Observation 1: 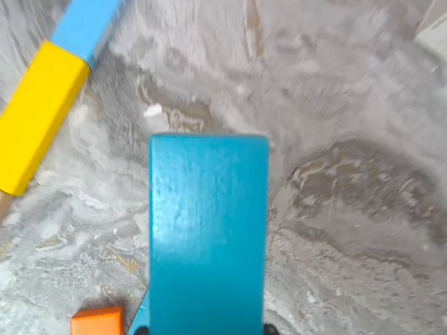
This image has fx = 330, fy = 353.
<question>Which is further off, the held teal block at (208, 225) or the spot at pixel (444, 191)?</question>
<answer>The spot at pixel (444, 191) is the farther one.</answer>
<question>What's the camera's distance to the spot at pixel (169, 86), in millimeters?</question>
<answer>Roughly 234 millimetres from the viewpoint.</answer>
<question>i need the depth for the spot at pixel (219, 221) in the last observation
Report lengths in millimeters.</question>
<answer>About 83 millimetres from the camera.</answer>
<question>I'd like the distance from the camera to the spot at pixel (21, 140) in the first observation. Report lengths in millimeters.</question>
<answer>Depth: 201 millimetres.</answer>
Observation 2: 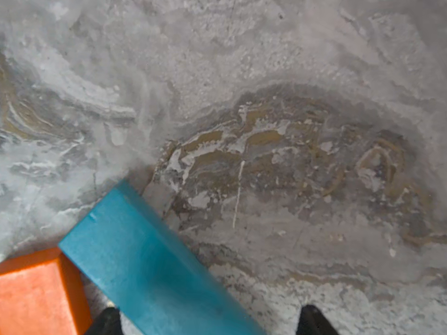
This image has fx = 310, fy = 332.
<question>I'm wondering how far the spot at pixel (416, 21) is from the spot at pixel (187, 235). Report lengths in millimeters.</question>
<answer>It comes to 126 millimetres.</answer>
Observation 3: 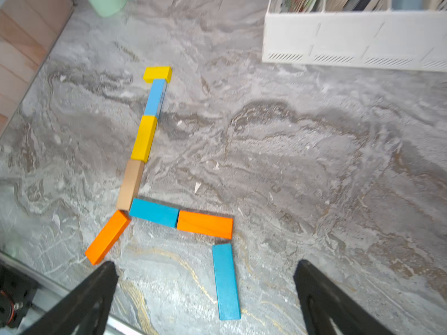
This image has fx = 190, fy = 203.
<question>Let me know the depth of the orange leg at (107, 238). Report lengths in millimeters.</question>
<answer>About 317 millimetres from the camera.</answer>
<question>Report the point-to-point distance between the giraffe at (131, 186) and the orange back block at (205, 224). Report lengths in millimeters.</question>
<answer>I get 157 millimetres.</answer>
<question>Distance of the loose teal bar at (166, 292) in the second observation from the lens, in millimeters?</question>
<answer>I'd say 117 millimetres.</answer>
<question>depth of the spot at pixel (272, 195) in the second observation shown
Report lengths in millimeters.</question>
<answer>Looks like 131 millimetres.</answer>
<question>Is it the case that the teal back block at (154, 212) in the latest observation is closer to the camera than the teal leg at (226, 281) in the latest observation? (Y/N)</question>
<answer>N.</answer>
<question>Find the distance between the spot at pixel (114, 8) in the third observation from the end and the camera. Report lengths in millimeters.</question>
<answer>Close to 221 millimetres.</answer>
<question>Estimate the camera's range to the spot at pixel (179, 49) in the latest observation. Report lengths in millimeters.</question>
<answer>443 millimetres.</answer>
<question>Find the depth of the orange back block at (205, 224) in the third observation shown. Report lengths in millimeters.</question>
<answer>303 millimetres, roughly.</answer>
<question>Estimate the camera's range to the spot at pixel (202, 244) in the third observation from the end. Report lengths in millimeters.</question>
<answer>I'd estimate 83 millimetres.</answer>
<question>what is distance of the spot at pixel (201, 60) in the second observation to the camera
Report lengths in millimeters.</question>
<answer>The camera is 121 millimetres from the spot at pixel (201, 60) in the second observation.</answer>
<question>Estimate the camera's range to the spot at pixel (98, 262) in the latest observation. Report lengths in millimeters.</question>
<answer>It's roughly 316 millimetres from the lens.</answer>
